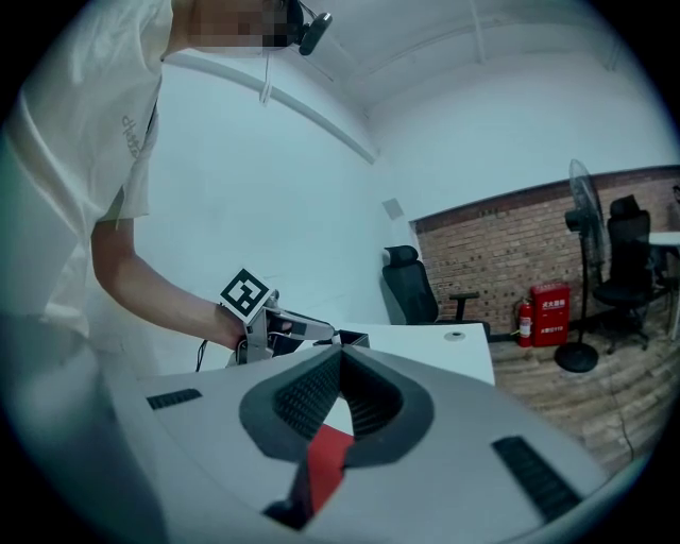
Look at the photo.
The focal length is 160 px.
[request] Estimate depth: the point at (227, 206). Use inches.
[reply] 18
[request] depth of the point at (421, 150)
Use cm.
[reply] 133
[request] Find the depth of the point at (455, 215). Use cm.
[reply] 134
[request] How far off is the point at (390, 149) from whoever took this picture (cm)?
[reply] 153
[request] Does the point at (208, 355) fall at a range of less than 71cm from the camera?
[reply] yep
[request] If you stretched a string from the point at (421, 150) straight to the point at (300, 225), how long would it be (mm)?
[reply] 1595
